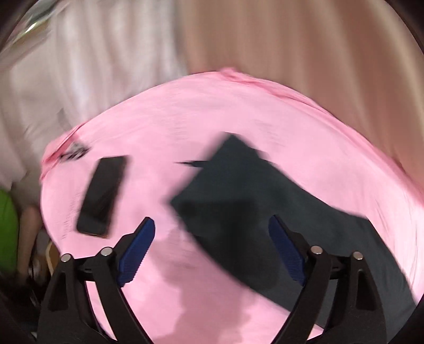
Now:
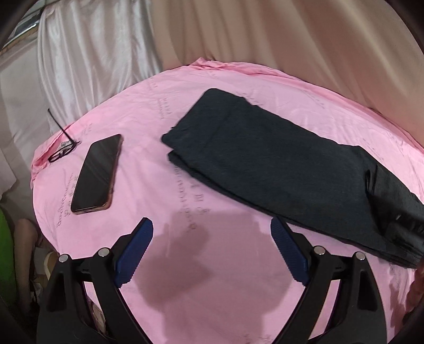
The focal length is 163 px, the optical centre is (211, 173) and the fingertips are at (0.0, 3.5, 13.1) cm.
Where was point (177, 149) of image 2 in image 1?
[181, 212]
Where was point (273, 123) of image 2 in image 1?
[287, 188]
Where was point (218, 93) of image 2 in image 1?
[239, 144]
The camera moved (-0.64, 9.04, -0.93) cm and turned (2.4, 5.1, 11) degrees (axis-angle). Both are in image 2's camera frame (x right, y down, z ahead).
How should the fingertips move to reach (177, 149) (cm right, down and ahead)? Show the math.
Same point in image 1: (181, 212)
Lens distortion: small
With the camera's turn undone = (181, 212) rotated by (-2.4, -5.1, -11) degrees = (174, 227)
Shift in y = 227 − 149 = 78 px
Pixels from centre = 227 − 173 = 54 px
Depth = (focal length × move down − pixels from centre × move ahead) / shift = (163 × 9.04 − 54 × (-0.93)) / 78 = (1473.52 − (-50.22)) / 78 = 1523.74 / 78 = 19.5 cm
Right of the camera = (x − centre x) × depth / focal length = (177 − 211) × 19.5 / 163 = -4.1 cm
Down from the camera = (y − centre y) × depth / focal length = (149 − 173) × 19.5 / 163 = -2.9 cm
Offset = (right, down, depth) − fingertips = (-4.1, -2.9, 19.5) − (0.0, 3.5, 13.1) = (-4.1, -6.4, 6.4) cm
Is that point where the fingertips would close? no
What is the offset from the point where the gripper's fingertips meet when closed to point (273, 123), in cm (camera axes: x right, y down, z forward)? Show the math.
Same point in image 1: (287, 188)
Lens distortion: too large to triangulate
Estimated depth ≈ 23.5 cm
Right of the camera ≈ 9.8 cm
Down from the camera ≈ -8.0 cm
Offset = (right, down, depth) − fingertips = (9.8, -8.0, 23.5) − (0.0, 3.5, 13.1) = (9.8, -11.5, 10.4) cm
Is that point where the fingertips would close? no
